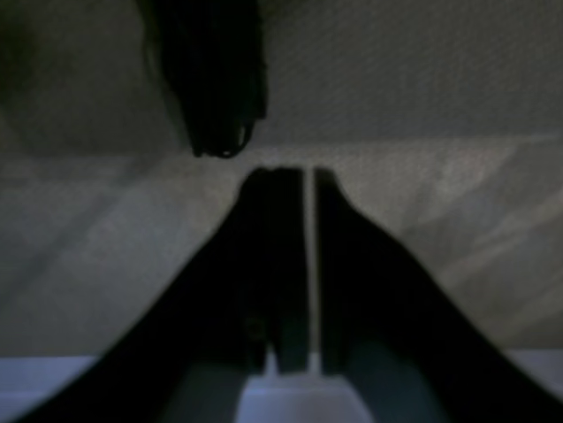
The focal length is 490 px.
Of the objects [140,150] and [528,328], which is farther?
[528,328]

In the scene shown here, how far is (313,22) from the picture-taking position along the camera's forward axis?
60.2 centimetres

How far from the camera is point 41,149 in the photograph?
0.75 m

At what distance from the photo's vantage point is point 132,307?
3.419ft

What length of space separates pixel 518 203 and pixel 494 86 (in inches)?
9.63

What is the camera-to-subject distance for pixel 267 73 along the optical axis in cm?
65.1

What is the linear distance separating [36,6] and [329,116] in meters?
0.38

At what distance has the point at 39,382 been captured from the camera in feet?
3.98

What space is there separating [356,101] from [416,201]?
0.756ft

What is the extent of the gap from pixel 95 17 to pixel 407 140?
1.455 feet

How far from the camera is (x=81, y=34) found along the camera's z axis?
24.36 inches

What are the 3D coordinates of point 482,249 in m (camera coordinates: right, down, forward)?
(0.380, 0.071, 0.894)

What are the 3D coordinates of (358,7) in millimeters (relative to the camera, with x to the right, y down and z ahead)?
(92, -240, 585)

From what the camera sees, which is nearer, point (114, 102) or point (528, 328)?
point (114, 102)

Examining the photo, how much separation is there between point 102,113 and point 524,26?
565mm

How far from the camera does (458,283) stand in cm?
96.8

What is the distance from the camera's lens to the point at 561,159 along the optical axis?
735mm

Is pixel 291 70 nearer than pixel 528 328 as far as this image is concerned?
Yes

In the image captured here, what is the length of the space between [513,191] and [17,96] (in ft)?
2.49

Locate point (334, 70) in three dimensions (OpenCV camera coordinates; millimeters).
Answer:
(71, -184, 646)

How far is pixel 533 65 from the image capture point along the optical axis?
2.055 ft
